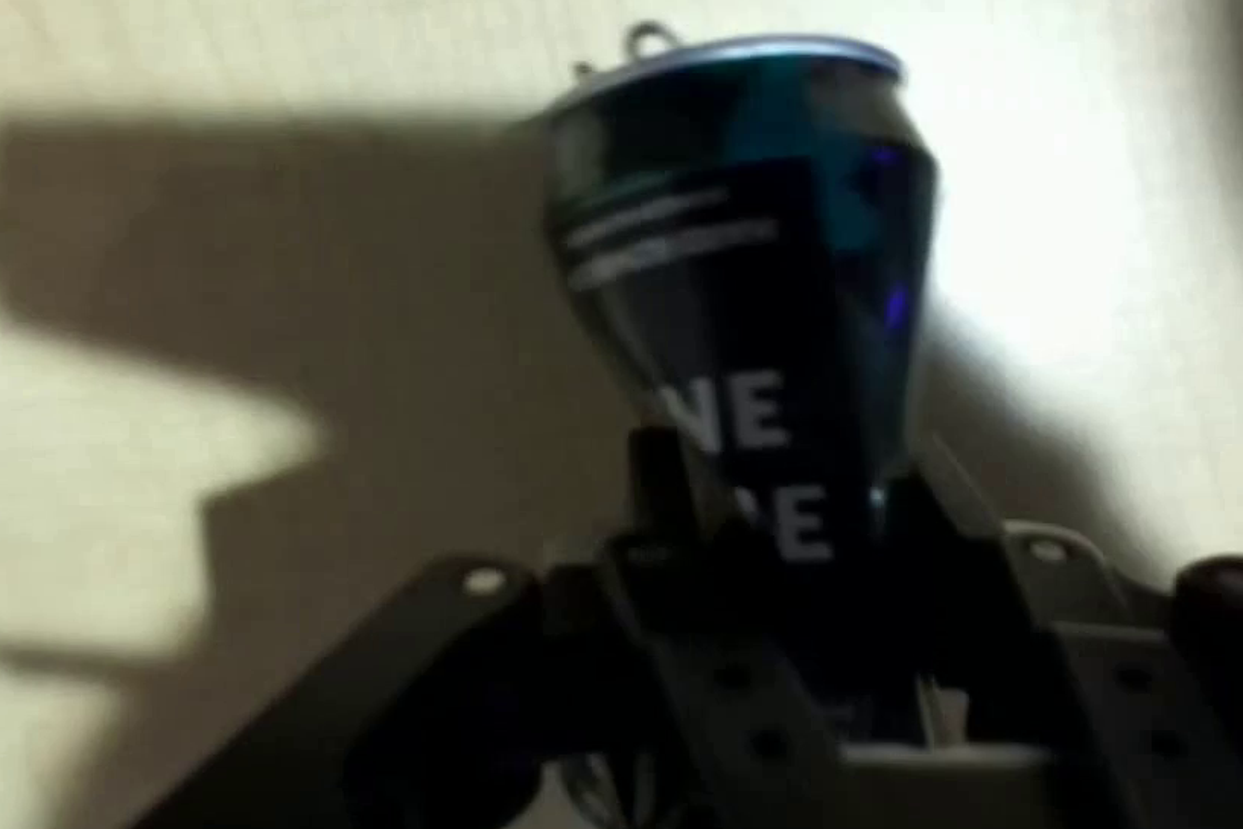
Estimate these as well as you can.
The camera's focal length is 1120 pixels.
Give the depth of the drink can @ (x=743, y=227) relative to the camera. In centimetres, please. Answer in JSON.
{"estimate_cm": 12.9}
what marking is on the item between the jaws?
White lettering on a dark background
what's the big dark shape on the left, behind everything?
A shadow
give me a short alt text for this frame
Dark drink can held in a black gripper
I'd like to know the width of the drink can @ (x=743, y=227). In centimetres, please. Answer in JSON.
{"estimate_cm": 4.4}
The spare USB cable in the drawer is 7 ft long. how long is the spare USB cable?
7 ft
